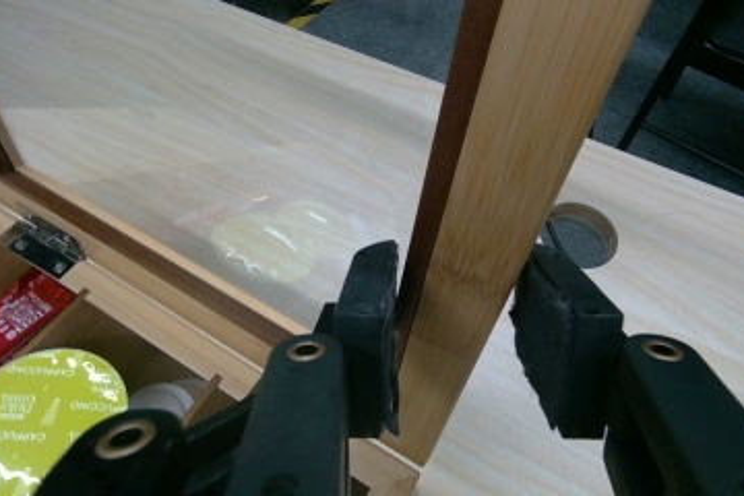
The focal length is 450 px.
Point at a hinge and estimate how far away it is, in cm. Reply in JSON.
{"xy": [48, 246], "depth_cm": 19.0}
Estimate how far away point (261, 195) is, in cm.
29.8
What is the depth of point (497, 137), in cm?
6.1
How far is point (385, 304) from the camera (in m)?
0.076
